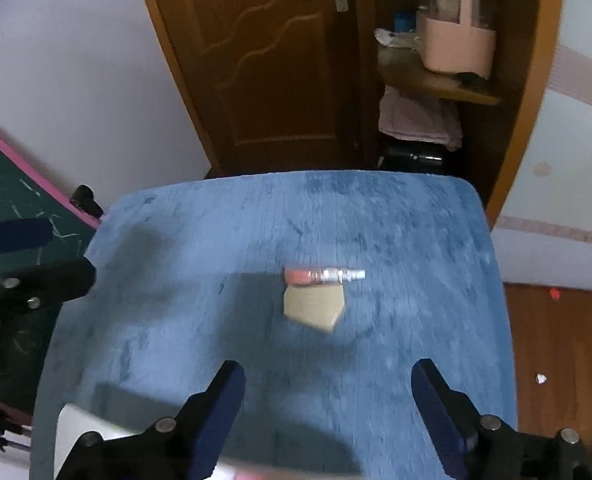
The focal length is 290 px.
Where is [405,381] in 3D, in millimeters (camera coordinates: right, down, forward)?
(94, 121, 220)

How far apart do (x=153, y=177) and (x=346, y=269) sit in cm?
110.6

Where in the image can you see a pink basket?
(458, 42)

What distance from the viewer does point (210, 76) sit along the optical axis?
3.647ft

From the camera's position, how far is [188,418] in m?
0.072

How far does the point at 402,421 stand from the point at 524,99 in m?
0.582

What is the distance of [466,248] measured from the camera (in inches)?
11.41

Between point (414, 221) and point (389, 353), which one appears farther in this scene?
point (414, 221)

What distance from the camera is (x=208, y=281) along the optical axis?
334 millimetres

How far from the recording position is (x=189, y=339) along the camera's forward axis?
0.954 feet

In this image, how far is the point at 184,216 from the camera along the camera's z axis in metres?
0.419

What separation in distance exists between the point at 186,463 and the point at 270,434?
19.3cm

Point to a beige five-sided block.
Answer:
(313, 307)

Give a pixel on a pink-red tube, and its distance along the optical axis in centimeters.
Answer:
(319,276), 27.0 centimeters

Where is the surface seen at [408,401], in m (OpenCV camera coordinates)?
(0.094, 0.135, 0.208)

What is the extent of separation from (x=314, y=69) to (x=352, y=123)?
0.297 meters

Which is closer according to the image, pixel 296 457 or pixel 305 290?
pixel 296 457

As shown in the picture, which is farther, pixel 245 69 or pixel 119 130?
pixel 245 69

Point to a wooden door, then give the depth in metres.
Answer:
(273,47), 0.976 metres

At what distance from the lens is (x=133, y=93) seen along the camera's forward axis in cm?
91.5

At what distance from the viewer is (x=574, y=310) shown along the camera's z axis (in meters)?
0.729
